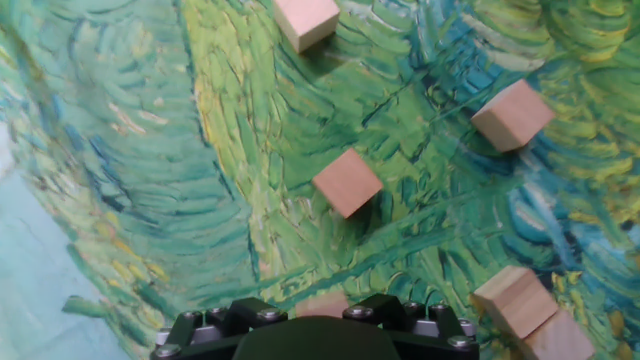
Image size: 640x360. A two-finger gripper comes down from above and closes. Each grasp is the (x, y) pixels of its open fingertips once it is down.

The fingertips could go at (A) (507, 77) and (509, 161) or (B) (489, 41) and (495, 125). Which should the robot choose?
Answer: A

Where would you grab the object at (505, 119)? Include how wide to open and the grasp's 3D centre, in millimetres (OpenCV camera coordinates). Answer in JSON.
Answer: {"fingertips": [[466, 72], [543, 166]], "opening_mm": 78, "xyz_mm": [118, -36, 292]}

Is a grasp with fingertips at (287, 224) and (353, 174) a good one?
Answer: No

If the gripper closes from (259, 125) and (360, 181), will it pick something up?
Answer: No

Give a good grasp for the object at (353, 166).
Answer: [[311, 212], [374, 157]]

